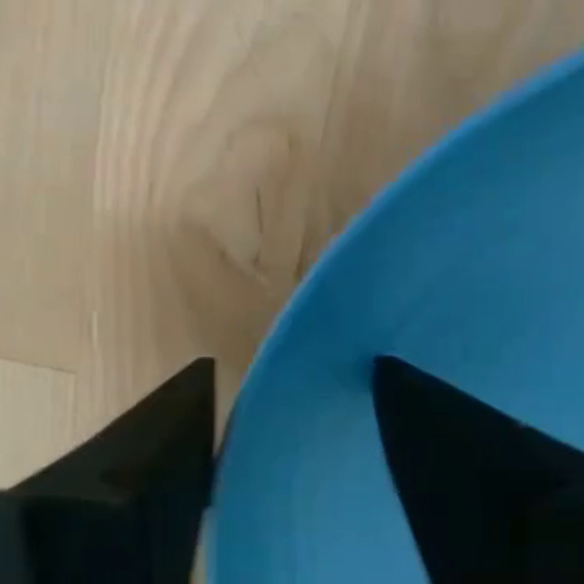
[request] How far is the blue plate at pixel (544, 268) from where the fingertips are? Tell me briefly.
[reply] About 5.5 cm straight-line.
